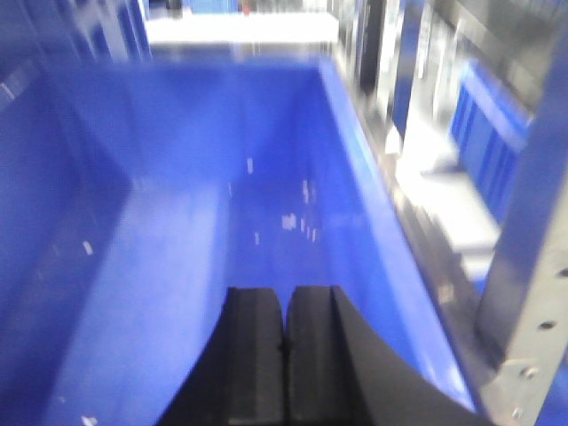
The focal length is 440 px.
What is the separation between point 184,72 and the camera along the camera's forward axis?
520mm

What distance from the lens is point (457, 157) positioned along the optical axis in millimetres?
1019

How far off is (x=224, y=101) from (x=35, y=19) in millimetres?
229

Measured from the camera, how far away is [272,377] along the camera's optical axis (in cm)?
8.0

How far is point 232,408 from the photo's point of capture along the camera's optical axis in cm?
7.1

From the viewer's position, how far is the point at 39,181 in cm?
49.0

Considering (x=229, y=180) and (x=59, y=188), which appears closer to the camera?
(x=59, y=188)

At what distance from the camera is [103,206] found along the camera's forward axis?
0.565m

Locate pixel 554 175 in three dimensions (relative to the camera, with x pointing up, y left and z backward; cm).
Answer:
(1.3, -16.6, -27.5)

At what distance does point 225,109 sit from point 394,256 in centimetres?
35.0

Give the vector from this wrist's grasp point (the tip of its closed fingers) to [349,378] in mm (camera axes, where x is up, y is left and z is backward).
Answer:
(-5, -12, 35)

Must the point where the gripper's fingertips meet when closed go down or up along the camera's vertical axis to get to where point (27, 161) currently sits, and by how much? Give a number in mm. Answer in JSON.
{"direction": "up", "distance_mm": 67}

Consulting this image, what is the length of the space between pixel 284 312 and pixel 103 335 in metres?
0.169

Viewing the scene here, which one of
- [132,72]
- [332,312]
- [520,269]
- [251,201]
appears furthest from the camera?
[251,201]

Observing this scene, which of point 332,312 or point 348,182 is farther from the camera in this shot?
point 348,182

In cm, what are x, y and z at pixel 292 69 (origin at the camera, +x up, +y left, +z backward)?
(15.1, -0.9, -52.6)

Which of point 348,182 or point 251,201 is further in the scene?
point 251,201

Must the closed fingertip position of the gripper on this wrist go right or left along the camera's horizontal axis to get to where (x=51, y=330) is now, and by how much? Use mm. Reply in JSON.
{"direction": "left", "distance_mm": 216}

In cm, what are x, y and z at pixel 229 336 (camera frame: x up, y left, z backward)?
(-2.9, 1.1, -9.1)

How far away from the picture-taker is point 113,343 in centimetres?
40.1

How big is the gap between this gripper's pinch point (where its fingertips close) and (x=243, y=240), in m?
0.397

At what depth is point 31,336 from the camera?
40.6cm

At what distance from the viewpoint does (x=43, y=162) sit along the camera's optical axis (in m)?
0.501

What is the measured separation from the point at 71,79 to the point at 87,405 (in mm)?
356

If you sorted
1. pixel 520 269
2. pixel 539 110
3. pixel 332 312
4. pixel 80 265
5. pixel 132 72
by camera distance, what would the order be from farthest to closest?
pixel 132 72 > pixel 80 265 > pixel 520 269 > pixel 539 110 > pixel 332 312

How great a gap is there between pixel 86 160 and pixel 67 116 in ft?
0.204

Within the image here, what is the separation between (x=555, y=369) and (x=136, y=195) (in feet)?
1.614
